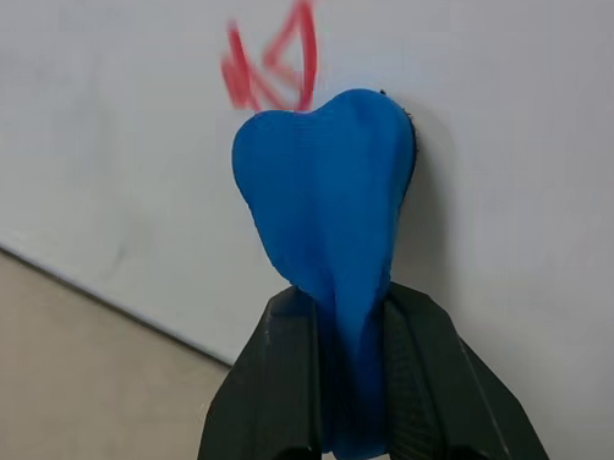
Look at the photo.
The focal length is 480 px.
(1) depth from camera for the eraser at (329, 229)
Measure in centimetres.
Solution: 9.2
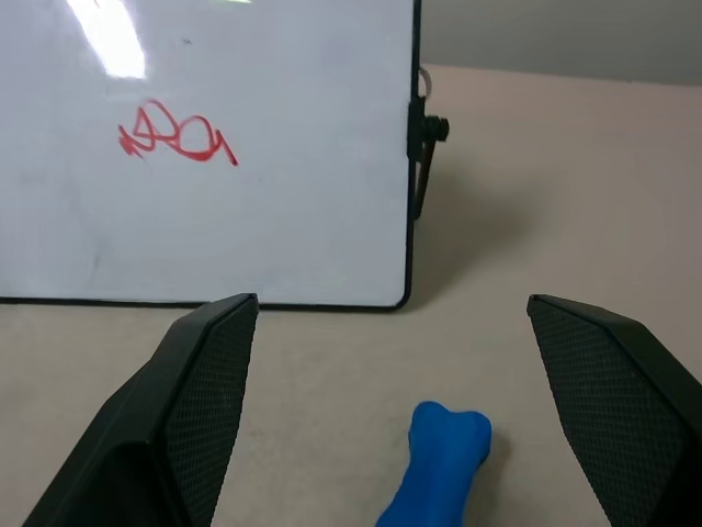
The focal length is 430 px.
(2) depth from camera for the spot at pixel (404, 419)
Measure in centimetres.
Solution: 21.5
